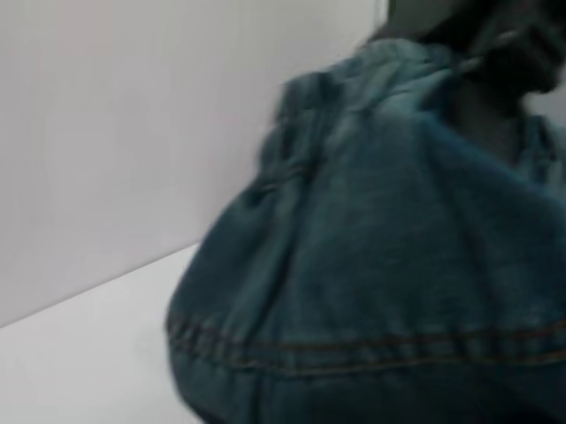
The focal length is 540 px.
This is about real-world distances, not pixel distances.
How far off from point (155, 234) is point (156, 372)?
219mm

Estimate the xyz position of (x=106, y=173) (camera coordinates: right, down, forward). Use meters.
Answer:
(-0.157, -0.038, 0.498)

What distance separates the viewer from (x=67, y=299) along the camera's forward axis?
0.49 metres

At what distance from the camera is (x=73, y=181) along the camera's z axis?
469 millimetres

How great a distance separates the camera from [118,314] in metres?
0.47

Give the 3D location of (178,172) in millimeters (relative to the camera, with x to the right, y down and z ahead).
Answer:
(-108, -45, 587)

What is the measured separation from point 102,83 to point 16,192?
11.8 centimetres

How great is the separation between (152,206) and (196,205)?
0.249 feet

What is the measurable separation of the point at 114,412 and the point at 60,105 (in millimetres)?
245

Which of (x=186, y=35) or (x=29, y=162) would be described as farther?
(x=186, y=35)

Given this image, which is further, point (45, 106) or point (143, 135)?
point (143, 135)

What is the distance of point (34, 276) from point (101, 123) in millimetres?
142

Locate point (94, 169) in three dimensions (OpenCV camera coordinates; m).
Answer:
(-0.163, -0.040, 0.484)

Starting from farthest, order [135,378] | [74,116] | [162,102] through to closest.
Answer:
1. [162,102]
2. [74,116]
3. [135,378]

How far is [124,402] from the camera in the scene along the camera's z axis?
34.8 cm

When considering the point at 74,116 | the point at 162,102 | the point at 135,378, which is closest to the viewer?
the point at 135,378

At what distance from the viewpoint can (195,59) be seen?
56.5cm

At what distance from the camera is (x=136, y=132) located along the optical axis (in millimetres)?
518

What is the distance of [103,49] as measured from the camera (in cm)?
46.2

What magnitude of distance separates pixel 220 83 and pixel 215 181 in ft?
0.38

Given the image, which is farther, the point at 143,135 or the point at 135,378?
the point at 143,135

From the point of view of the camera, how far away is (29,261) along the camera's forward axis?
447 millimetres

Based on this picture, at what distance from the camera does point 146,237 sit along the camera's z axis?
566 mm
